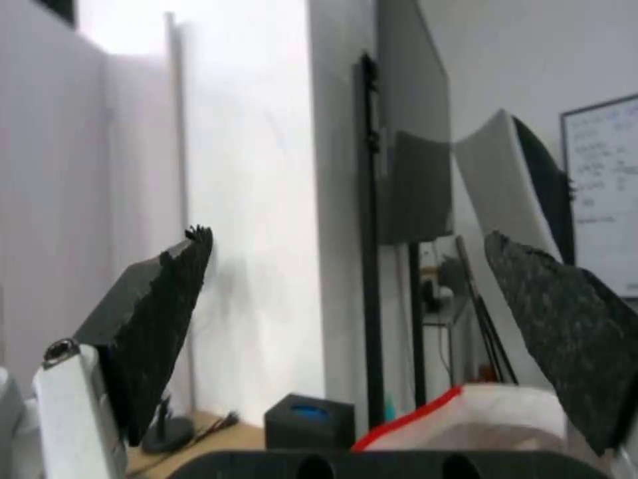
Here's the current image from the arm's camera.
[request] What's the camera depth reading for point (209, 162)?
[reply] 1.06 m, roughly.
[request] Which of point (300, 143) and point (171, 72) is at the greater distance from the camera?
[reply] That would be point (171, 72).
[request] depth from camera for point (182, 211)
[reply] Roughly 1.11 m from the viewpoint.
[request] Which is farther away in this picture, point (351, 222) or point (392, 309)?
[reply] Point (392, 309) is further away.
